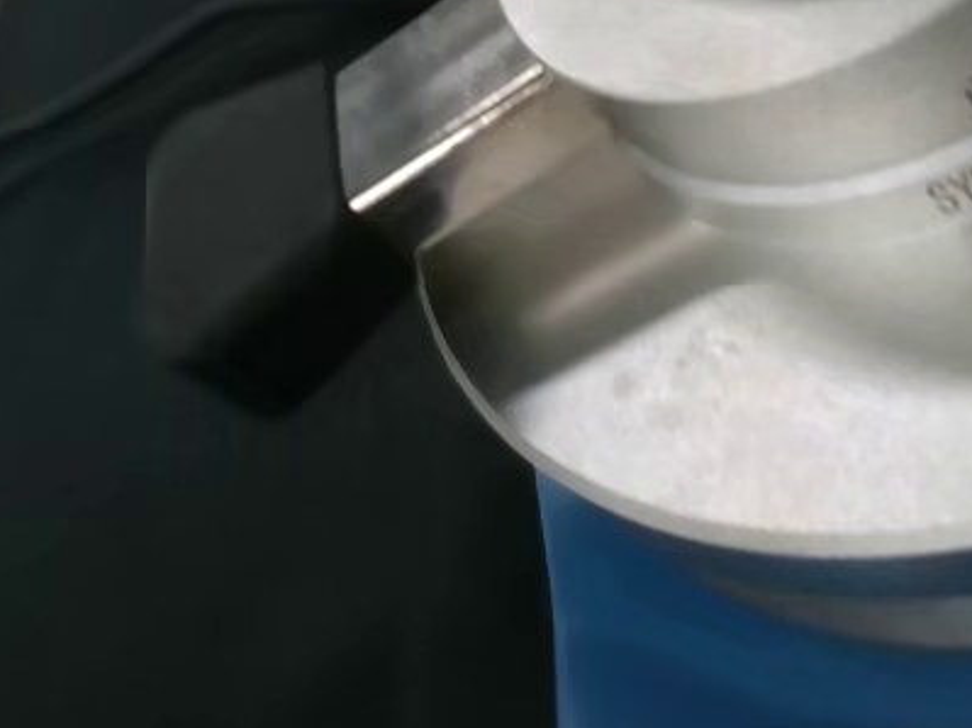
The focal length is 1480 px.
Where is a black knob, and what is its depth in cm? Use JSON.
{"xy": [266, 234], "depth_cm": 17.7}
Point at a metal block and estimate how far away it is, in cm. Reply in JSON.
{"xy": [824, 249], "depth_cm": 15.5}
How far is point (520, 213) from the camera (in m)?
0.18
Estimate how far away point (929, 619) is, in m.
0.15
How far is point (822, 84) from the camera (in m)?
0.14
